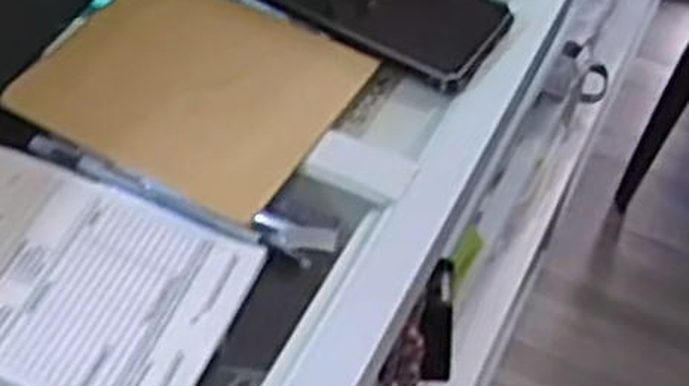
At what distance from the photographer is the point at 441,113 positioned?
0.553 metres

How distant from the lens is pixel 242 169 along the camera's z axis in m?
0.522

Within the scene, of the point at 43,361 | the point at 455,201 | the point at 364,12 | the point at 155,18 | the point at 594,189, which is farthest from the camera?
the point at 594,189

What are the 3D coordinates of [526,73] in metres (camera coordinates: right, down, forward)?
(0.101, -0.067, 0.568)

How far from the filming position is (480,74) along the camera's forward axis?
0.569m

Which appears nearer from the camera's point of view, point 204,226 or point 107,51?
point 204,226

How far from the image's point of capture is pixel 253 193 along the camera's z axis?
0.512 metres

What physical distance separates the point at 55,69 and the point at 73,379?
0.187m

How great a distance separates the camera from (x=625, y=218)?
1.817 metres

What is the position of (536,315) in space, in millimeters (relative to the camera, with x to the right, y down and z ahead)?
(312, 198, 1674)

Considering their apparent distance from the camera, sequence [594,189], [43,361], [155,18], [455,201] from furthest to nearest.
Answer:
1. [594,189]
2. [155,18]
3. [455,201]
4. [43,361]

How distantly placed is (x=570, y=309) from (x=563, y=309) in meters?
0.013

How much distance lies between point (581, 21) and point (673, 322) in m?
0.718

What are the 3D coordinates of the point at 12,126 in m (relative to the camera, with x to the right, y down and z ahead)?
(-0.168, -0.034, 0.525)

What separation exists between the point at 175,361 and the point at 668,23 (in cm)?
185.4

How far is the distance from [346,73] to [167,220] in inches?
5.25

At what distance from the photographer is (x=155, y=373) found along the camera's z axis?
449 millimetres

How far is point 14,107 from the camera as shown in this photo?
1.745ft

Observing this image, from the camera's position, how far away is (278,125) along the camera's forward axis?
537 mm

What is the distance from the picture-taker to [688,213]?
1846 mm

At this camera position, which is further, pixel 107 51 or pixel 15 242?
pixel 107 51

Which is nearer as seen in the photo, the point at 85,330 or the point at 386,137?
the point at 85,330

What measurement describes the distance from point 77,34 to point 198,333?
20.4 cm
